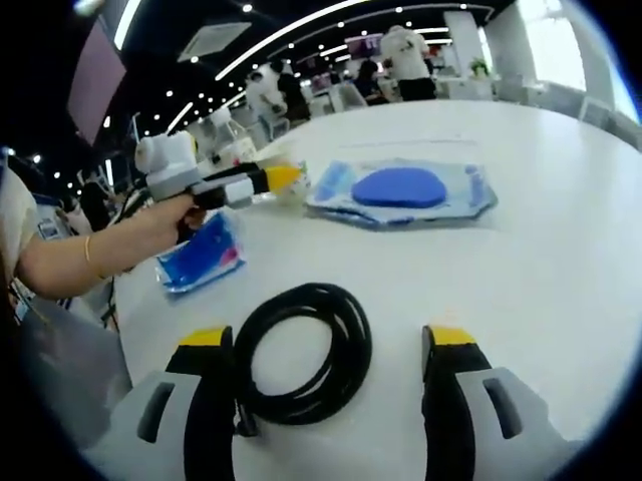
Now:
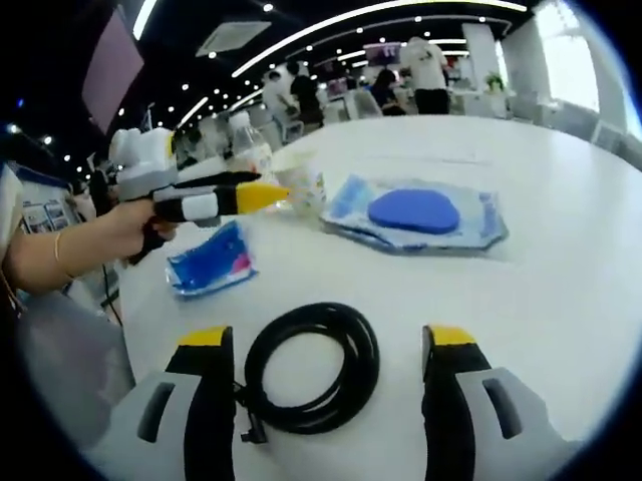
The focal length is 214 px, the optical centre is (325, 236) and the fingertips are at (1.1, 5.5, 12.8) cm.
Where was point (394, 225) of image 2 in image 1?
[379, 203]
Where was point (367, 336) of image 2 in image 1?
[357, 316]
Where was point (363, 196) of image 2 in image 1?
[346, 179]
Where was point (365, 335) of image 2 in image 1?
[355, 315]
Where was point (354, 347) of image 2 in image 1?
[344, 328]
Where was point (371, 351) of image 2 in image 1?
[362, 332]
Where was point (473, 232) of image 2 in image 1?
[462, 203]
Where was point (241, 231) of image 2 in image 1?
[227, 224]
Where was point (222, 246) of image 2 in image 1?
[209, 240]
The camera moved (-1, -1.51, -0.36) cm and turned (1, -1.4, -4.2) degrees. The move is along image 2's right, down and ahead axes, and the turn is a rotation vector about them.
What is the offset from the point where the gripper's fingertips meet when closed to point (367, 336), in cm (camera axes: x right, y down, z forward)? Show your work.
In image 1: (357, 316)
Lens distortion: too large to triangulate
Estimated depth ≈ 13.6 cm
Right of the camera ≈ 3.0 cm
Down from the camera ≈ 7.0 cm
Offset = (right, down, depth) - fingertips = (3.0, 7.0, 13.6) - (1.1, 5.5, 12.8) = (1.9, 1.5, 0.8) cm
Would closing now pinch that exact spot? maybe
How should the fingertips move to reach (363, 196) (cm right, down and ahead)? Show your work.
In image 1: (346, 179)
Lens distortion: too large to triangulate
Estimated depth ≈ 28.1 cm
Right of the camera = (x - centre x) * depth / focal length = (363 - 325) * 28.1 / 214 = 5.0 cm
Down from the camera = (y - centre y) * depth / focal length = (196 - 236) * 28.1 / 214 = -5.3 cm
Offset = (right, down, depth) - fingertips = (5.0, -5.3, 28.1) - (1.1, 5.5, 12.8) = (3.9, -10.8, 15.3) cm
Would closing now pinch that exact spot? no
